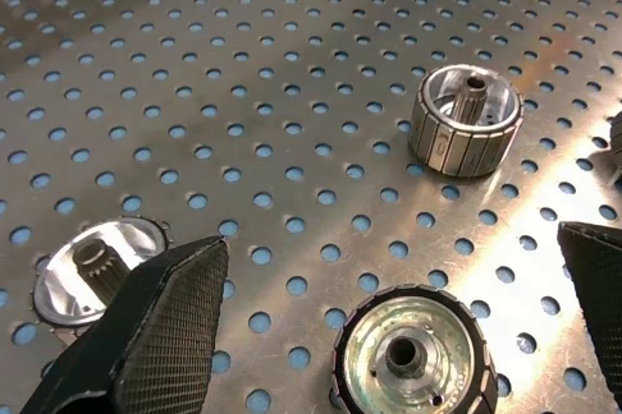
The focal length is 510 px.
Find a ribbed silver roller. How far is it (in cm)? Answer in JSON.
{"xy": [466, 119], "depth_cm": 19.1}
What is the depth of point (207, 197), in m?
0.19
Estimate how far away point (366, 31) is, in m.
0.26
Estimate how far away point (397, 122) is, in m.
0.22
